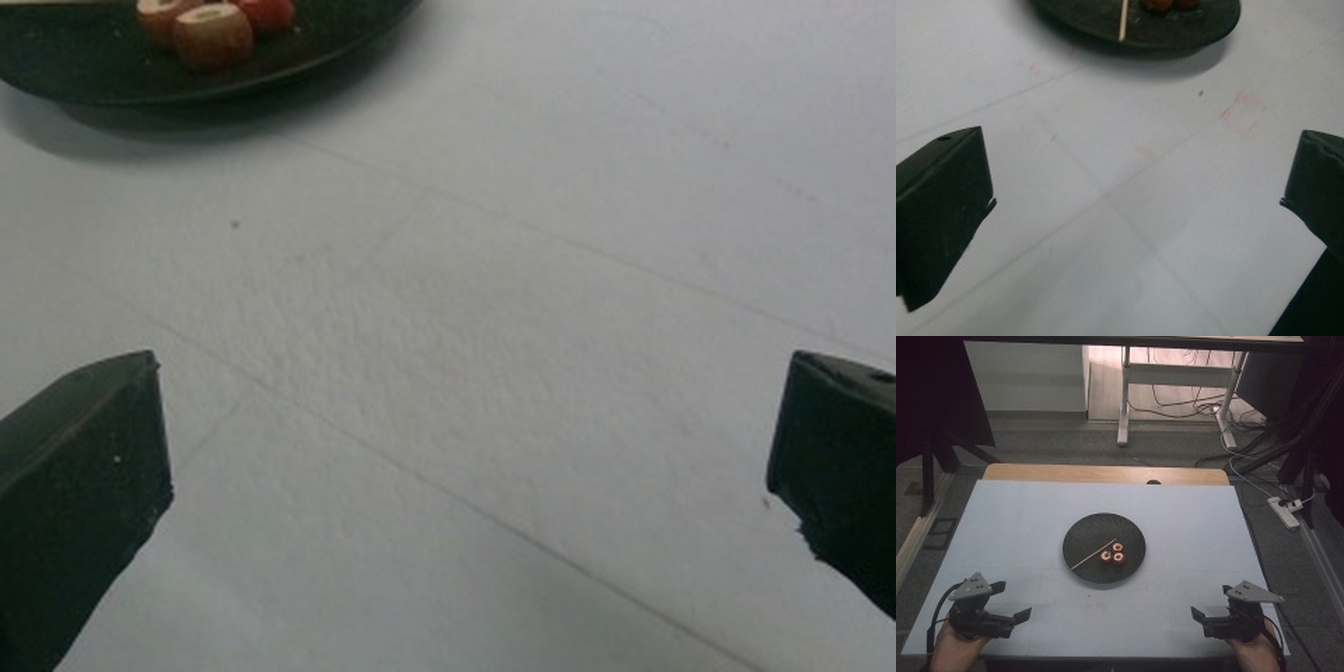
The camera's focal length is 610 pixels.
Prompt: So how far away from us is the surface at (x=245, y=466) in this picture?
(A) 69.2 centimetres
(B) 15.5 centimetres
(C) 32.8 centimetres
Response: (B)

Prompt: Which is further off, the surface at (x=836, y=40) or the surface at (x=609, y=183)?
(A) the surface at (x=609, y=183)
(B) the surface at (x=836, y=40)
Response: (B)

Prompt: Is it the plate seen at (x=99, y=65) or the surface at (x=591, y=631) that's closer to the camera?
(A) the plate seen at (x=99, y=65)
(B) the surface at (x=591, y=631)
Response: (B)

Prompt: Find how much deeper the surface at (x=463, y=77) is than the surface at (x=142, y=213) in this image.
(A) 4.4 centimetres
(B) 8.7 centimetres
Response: (A)

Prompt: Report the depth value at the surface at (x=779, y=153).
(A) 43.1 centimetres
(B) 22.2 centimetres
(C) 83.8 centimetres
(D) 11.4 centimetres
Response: (B)

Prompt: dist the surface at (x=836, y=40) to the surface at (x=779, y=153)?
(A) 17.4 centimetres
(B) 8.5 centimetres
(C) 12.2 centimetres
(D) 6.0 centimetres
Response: (B)

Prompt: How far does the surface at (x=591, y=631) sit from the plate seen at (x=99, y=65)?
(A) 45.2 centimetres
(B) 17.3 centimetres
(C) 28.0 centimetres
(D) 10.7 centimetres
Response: (C)

